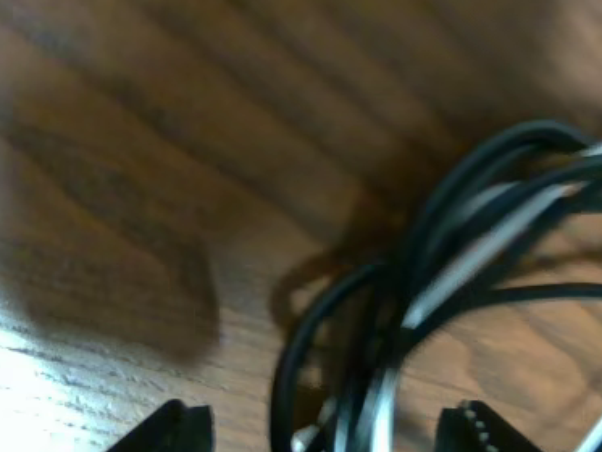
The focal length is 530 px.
[request] what depth is the point at [152, 391] at
[reply] 10.5 centimeters
[request] Which one is closer to the lens, the point at [372, 78] or the point at [444, 364], in this image?
[reply] the point at [372, 78]
[request] How far back from the lens is the point at [515, 228]?
[reply] 11.1 centimeters
[request] Let me check the distance from the point at [152, 391] to the point at [444, 364].
[reply] 7.1 centimeters
[request] Where along the depth axis is the point at [307, 317], counting from the camera?
[reply] 11.1 centimeters
[request] how far is the point at [372, 78] from the point at [515, 228] in real life
[reply] 4.5 centimeters
